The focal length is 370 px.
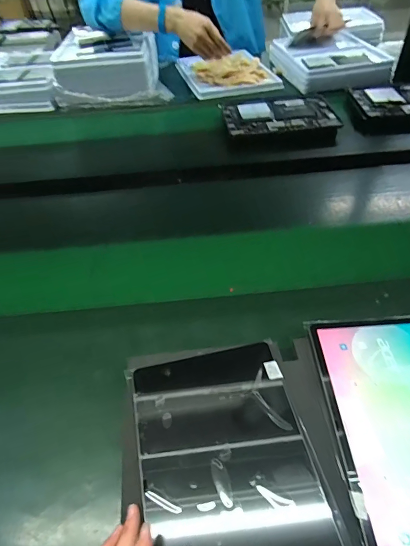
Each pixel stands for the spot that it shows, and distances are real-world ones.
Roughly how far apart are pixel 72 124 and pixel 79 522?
0.957 m

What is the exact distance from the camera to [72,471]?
39.3cm

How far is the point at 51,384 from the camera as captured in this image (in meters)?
0.451

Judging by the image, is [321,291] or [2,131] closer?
[321,291]

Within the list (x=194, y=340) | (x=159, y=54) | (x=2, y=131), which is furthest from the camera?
(x=159, y=54)

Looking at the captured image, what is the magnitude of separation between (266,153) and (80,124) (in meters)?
0.525

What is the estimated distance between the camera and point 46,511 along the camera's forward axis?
370mm

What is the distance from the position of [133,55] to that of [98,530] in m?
1.002

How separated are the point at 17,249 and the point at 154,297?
295 mm

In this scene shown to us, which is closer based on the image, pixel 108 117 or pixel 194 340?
pixel 194 340

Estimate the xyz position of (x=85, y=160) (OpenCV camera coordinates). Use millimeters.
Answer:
(-350, -332, 1075)

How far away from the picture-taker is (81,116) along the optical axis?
0.997 meters

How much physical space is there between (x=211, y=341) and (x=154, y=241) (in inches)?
16.26

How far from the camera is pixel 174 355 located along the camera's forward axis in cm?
44.1

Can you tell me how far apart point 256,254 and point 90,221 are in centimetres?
36.9

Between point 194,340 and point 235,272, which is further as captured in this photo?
point 235,272

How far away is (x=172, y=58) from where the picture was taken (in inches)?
46.40

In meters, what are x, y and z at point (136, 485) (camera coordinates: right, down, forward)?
(-0.066, 0.206, 0.353)

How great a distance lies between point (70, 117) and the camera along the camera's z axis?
39.40 inches

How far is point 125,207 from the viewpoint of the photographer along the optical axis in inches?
32.06

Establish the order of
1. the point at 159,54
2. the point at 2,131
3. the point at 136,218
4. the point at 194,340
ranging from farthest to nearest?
the point at 159,54, the point at 2,131, the point at 136,218, the point at 194,340

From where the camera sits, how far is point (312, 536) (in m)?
0.323

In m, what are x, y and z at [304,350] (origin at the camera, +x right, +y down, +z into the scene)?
(0.121, 0.093, 0.442)
